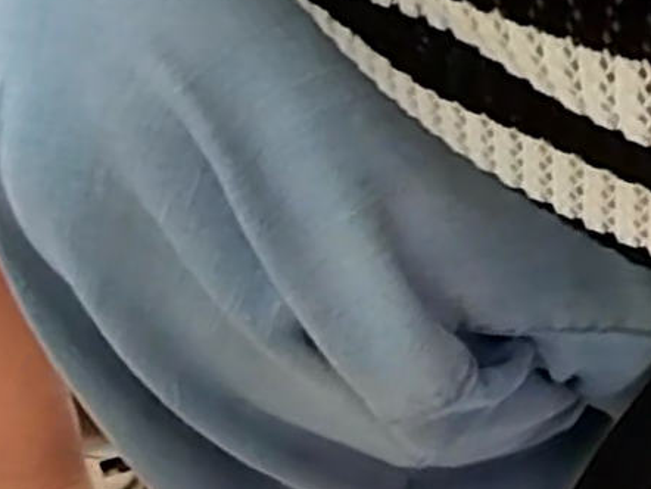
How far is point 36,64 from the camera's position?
8.74 inches

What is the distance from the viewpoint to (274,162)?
217mm

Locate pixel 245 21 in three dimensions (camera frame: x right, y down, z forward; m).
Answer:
(-0.017, -0.047, 0.213)

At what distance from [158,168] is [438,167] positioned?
0.064 m

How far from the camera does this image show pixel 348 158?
8.64 inches

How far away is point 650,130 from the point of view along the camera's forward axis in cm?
15.0

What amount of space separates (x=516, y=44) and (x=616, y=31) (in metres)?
0.016

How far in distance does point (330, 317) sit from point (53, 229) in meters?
0.071

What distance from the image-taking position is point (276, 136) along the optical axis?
216 millimetres

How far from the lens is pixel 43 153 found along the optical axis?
228 millimetres

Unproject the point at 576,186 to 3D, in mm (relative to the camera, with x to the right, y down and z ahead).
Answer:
(45, -10, 178)

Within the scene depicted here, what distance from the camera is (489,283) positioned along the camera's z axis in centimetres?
24.2

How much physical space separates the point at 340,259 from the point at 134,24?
0.221 ft

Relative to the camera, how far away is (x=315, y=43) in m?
0.217

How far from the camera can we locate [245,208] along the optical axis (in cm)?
21.6

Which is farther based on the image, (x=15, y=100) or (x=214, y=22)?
(x=15, y=100)

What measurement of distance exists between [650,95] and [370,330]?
10.1 centimetres

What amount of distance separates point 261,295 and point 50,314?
0.298ft

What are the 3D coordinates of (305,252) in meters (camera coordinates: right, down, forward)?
(-0.005, 0.002, 0.223)
